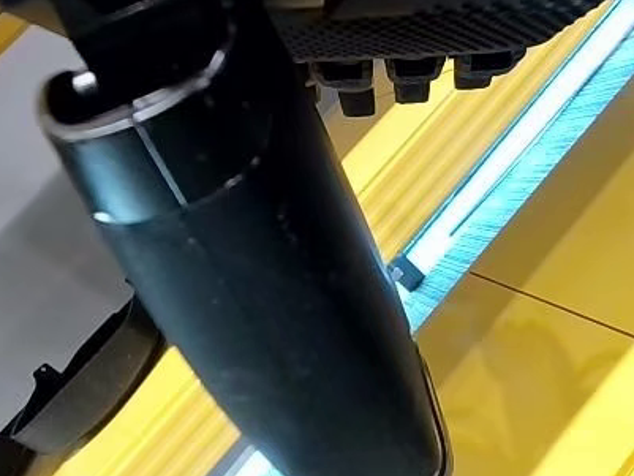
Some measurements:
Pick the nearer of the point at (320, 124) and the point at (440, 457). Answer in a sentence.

The point at (320, 124) is in front.

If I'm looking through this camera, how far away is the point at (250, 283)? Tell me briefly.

Depth: 6 centimeters.

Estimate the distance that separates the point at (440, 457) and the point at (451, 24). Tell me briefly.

About 8 centimeters, straight-line.

